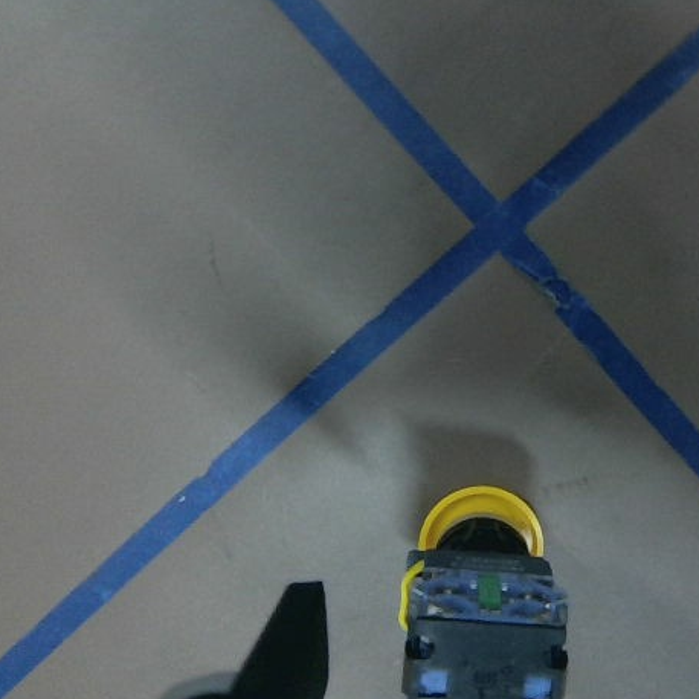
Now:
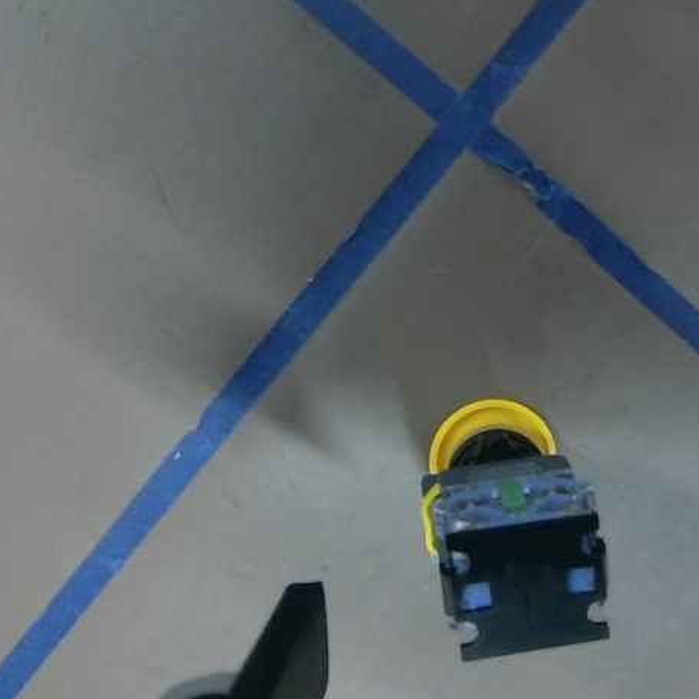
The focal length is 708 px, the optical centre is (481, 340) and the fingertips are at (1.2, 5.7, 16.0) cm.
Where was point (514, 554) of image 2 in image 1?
[478, 649]
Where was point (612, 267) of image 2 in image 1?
[621, 379]
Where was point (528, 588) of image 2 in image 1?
[484, 685]
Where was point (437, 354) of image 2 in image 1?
[442, 436]
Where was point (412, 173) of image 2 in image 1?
[444, 266]
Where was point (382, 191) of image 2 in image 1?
[414, 280]
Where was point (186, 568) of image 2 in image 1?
[172, 608]
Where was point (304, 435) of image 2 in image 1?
[303, 497]
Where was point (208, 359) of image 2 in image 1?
[226, 412]
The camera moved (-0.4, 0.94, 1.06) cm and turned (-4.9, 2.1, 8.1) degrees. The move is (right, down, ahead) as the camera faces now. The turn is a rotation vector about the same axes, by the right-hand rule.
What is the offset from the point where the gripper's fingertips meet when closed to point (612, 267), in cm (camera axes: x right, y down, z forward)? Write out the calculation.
Same point in image 1: (621, 379)
Lens distortion: small
Corrected for the turn = (621, 379) rotated by (4.9, -2.1, -8.1) degrees = (594, 300)
Disparity in y = 300 − 267 = 33 px
Pixels from centre = 300 − 340 = -40 px
Depth = (focal length × move down − pixels from centre × move ahead) ÷ disparity = (708 × 0.94 − (-40) × 1.06) ÷ 33 = (665.52 − (-42.4)) ÷ 33 = 707.92 ÷ 33 = 21.5 cm
Right of the camera = (x − centre x) × depth ÷ focal length = (612 − 481) × 21.5 ÷ 708 = 4.0 cm
Down from the camera = (y − centre y) × depth ÷ focal length = (267 − 340) × 21.5 ÷ 708 = -2.2 cm
Offset = (right, down, depth) − fingertips = (4.0, -2.2, 21.5) − (1.2, 5.7, 16.0) = (2.8, -7.9, 5.5) cm
Would closing now pinch that exact spot? no
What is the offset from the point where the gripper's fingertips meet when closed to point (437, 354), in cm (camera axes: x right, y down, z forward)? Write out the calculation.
Same point in image 1: (442, 436)
Lens distortion: small
Corrected for the turn = (442, 436) rotated by (4.9, -2.1, -8.1) degrees = (426, 382)
Disparity in y = 382 − 354 = 28 px
Pixels from centre = 382 − 340 = 42 px
Depth = (focal length × move down − pixels from centre × move ahead) ÷ disparity = (708 × 0.94 − 42 × 1.06) ÷ 28 = (665.52 − 44.52) ÷ 28 = 621 ÷ 28 = 22.2 cm
Right of the camera = (x − centre x) × depth ÷ focal length = (437 − 481) × 22.2 ÷ 708 = -1.4 cm
Down from the camera = (y − centre y) × depth ÷ focal length = (354 − 340) × 22.2 ÷ 708 = 0.4 cm
Offset = (right, down, depth) − fingertips = (-1.4, 0.4, 22.2) − (1.2, 5.7, 16.0) = (-2.6, -5.3, 6.2) cm
Would closing now pinch that exact spot? no
